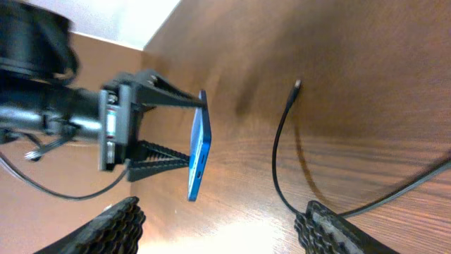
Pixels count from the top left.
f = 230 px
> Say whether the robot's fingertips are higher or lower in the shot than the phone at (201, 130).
Lower.
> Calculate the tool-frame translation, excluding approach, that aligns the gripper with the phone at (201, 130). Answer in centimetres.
Left by 2.3 cm, down by 3.0 cm.
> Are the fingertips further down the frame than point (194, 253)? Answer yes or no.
No.
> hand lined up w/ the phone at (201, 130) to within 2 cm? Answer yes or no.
No.
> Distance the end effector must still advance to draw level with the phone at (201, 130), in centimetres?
Approx. 13.7 cm.
